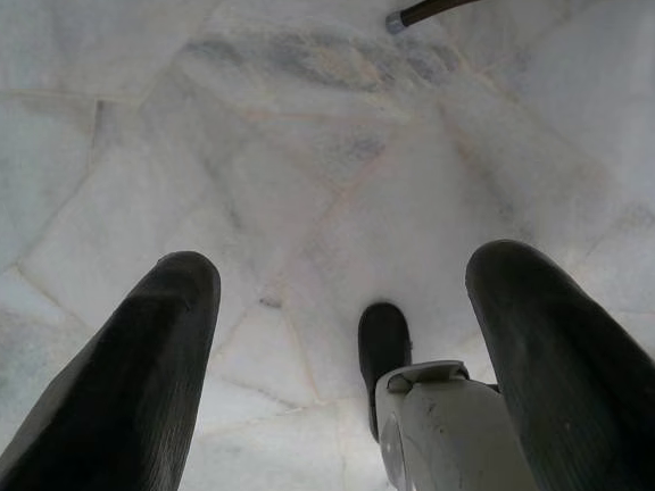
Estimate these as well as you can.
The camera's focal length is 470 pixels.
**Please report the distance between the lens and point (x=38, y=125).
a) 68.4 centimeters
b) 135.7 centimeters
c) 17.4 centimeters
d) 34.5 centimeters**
a

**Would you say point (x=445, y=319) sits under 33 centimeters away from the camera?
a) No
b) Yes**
a

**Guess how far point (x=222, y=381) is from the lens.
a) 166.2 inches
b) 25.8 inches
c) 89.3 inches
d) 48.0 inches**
b

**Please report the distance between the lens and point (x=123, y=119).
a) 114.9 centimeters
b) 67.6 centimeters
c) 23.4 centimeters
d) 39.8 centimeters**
b

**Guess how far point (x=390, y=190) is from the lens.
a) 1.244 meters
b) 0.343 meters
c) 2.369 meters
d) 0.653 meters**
d

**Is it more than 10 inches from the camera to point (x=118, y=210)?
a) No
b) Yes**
b

